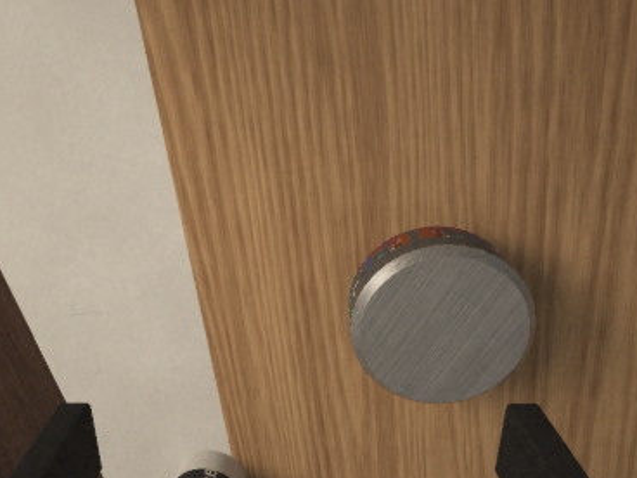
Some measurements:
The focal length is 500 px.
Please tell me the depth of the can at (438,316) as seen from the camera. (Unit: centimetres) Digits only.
23.1
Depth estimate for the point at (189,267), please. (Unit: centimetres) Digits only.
26.4
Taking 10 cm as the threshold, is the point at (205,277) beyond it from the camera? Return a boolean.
True
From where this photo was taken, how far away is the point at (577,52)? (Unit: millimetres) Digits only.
226
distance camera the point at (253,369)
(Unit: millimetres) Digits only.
284
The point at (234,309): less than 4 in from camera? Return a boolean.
False
